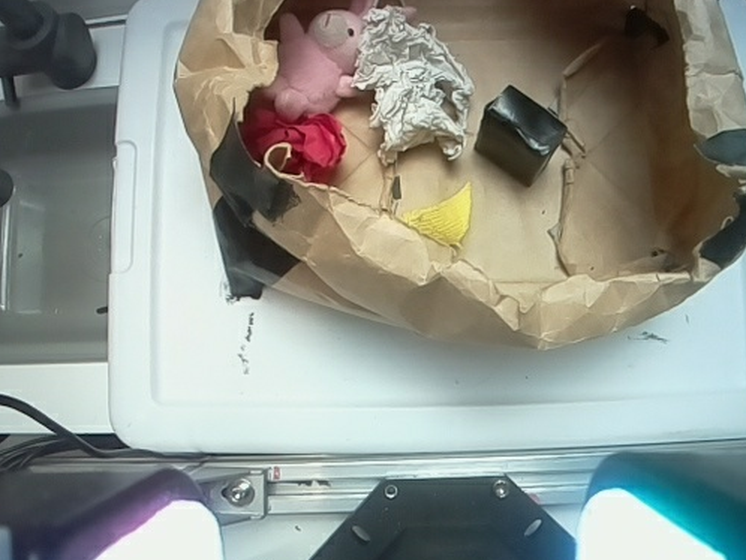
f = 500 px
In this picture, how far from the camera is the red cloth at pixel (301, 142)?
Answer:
Approx. 258 mm.
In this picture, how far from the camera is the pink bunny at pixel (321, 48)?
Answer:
Approx. 272 mm.
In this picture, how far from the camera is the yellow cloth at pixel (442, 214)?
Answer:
Approx. 271 mm.
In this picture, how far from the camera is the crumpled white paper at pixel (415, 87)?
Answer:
Approx. 266 mm.
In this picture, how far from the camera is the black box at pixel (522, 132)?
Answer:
Approx. 254 mm.
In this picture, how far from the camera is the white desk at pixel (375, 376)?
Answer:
Approx. 279 mm.
